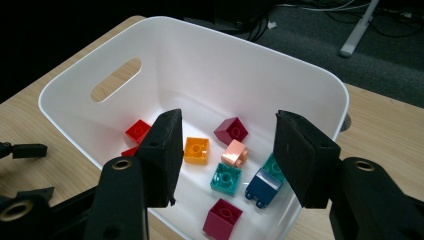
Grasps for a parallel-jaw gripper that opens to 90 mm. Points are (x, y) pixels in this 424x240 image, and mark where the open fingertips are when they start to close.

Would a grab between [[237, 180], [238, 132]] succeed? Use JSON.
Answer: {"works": false, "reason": "blocked"}

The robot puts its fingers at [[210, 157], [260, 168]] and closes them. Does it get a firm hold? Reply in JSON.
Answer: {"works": true}

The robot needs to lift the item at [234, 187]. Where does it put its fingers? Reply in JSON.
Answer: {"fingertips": [[226, 201], [248, 148]]}

